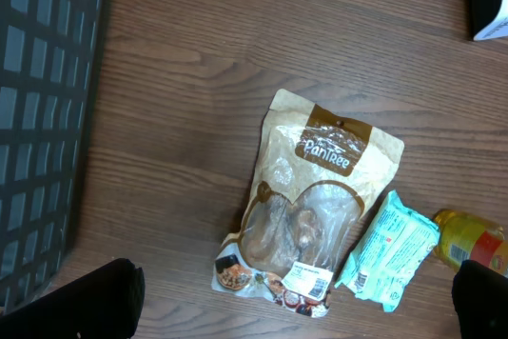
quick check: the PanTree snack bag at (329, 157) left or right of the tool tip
Hmm, right.

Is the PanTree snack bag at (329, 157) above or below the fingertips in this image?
The PanTree snack bag at (329, 157) appears above the fingertips in the image.

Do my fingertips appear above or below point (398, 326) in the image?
The fingertips appear above point (398, 326) in the image.

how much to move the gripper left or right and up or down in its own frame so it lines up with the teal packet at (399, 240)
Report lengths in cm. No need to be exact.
The alignment correction needed for the teal packet at (399, 240) in the gripper's frame is 12 centimeters right and 15 centimeters down.

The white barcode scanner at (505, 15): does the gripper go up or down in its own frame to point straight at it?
Move up.

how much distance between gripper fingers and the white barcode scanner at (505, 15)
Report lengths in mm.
340 millimeters from the fingertips.

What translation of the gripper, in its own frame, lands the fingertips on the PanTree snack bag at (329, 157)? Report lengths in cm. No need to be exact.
Go 4 centimeters right, 6 centimeters down and 23 centimeters forward.

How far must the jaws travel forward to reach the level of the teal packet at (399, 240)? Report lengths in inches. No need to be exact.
I'd say 8 inches.

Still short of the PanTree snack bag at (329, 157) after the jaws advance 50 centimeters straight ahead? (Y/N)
N

